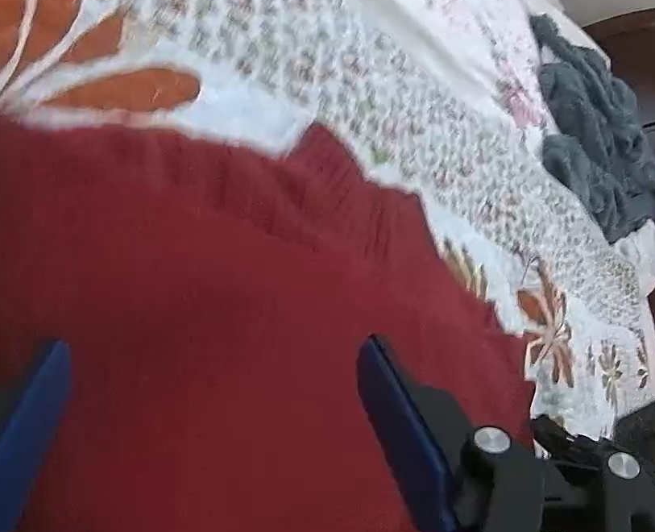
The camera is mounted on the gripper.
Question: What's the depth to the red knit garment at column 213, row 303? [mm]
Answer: 203 mm

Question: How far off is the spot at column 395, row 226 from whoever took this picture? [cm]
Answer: 35.3 cm

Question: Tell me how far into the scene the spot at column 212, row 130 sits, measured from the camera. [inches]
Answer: 9.8 in

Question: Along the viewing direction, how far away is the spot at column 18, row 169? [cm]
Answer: 14.9 cm

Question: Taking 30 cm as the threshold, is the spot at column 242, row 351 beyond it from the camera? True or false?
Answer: False

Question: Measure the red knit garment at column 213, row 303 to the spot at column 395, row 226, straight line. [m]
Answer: 0.183 m

